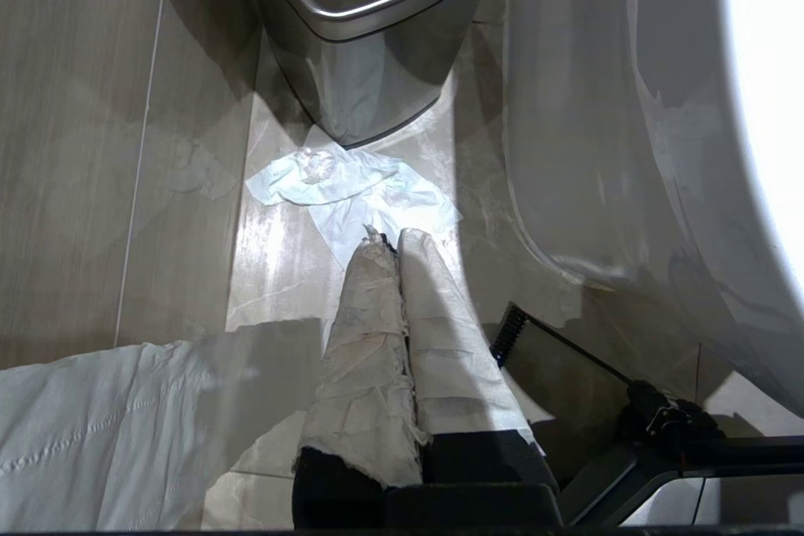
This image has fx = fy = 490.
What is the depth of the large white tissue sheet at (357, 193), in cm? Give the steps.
True size ≈ 13.5 cm
Edges: (323, 237), (387, 156)
Size in the image = √((387 − 323)² + (237 − 156)²) = 103 px
Depth = focal length × true size / size in the image = 490 × 13.5 / 103 = 64.2 cm
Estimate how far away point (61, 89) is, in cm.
27.0
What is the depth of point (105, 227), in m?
0.33
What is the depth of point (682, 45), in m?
0.24
